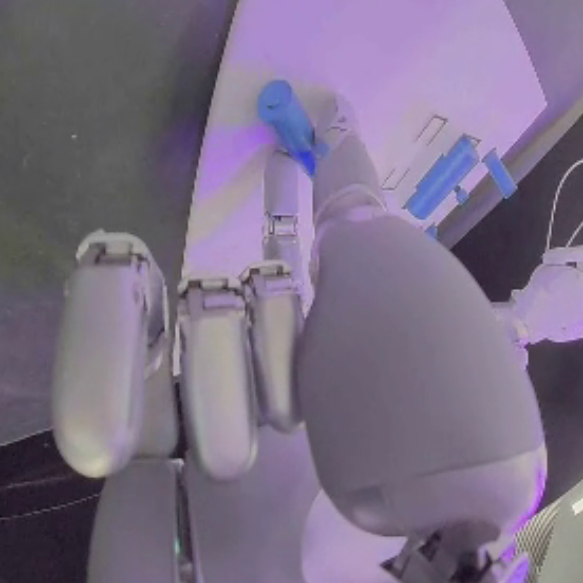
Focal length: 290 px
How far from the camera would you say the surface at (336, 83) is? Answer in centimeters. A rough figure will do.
around 10 cm
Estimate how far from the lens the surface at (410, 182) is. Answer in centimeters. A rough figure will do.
around 18 cm
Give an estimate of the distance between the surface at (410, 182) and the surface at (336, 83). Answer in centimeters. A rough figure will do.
around 10 cm
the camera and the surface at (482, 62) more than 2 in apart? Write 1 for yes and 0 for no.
1
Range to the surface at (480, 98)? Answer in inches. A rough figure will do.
around 6 in
